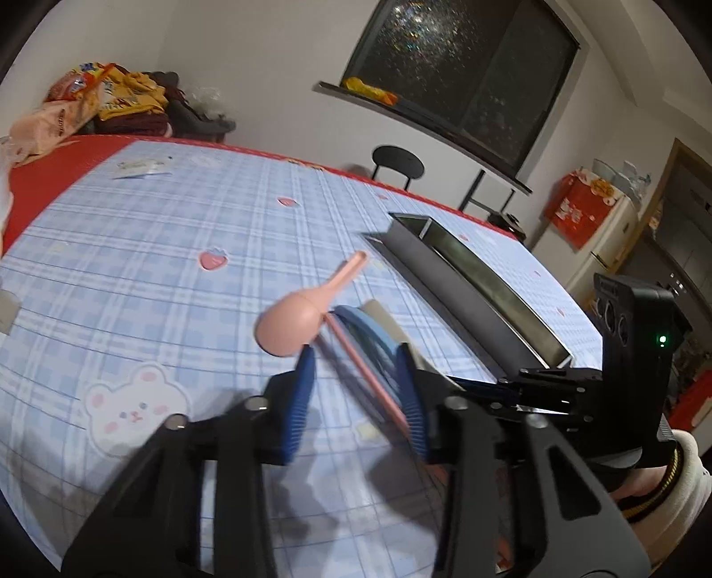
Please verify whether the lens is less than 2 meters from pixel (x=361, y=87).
yes
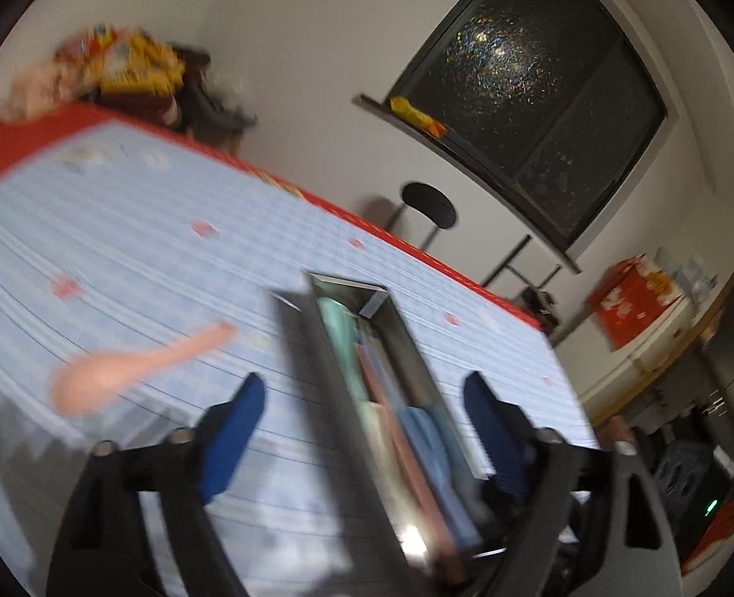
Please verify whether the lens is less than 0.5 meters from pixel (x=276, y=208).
yes
